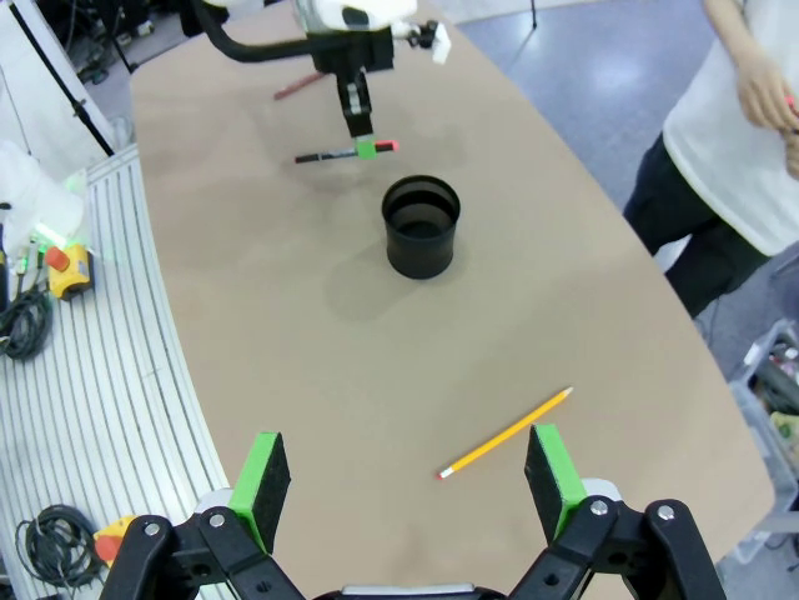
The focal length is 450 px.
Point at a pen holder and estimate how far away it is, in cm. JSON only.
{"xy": [420, 205], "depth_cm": 51.7}
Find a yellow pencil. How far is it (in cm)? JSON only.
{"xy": [562, 396], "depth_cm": 48.3}
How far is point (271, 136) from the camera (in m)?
0.63
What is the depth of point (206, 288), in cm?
55.0
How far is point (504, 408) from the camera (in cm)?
48.8
